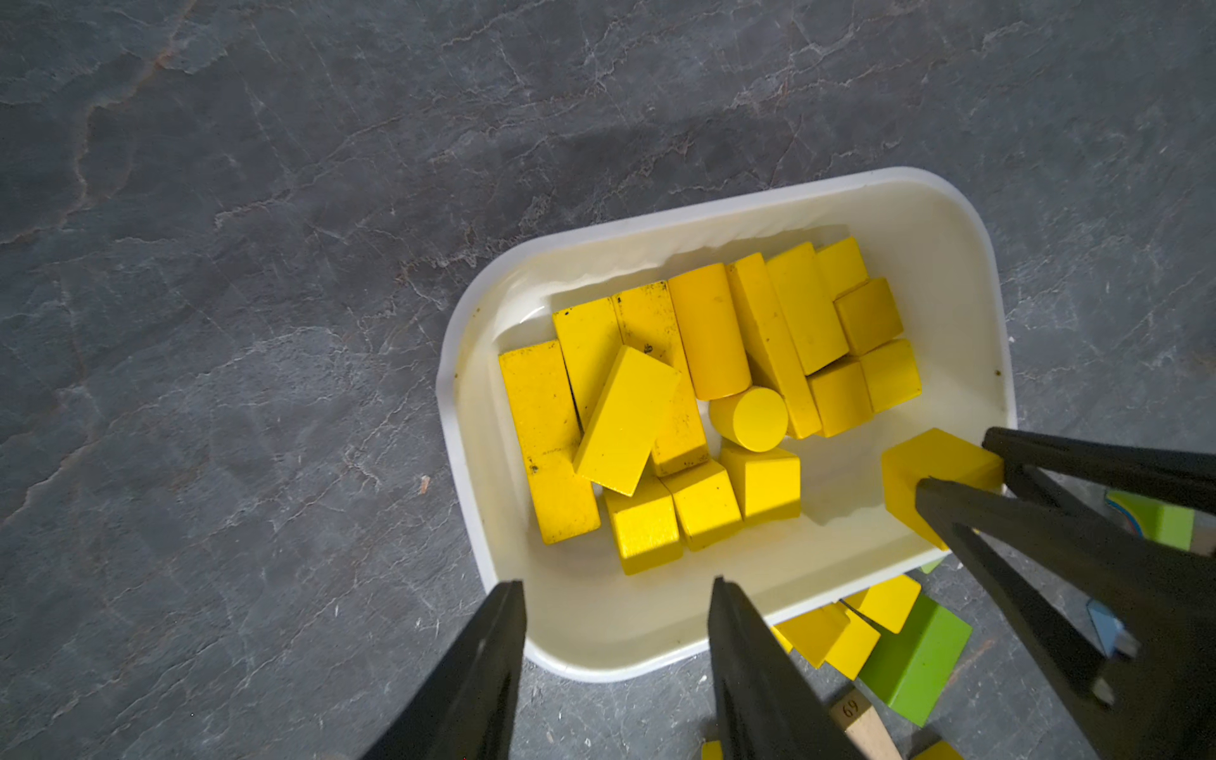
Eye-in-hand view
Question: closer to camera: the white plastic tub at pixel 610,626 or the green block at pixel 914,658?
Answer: white plastic tub

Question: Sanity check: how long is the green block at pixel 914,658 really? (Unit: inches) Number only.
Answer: 2.3

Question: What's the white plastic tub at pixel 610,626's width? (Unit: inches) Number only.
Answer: 6.4

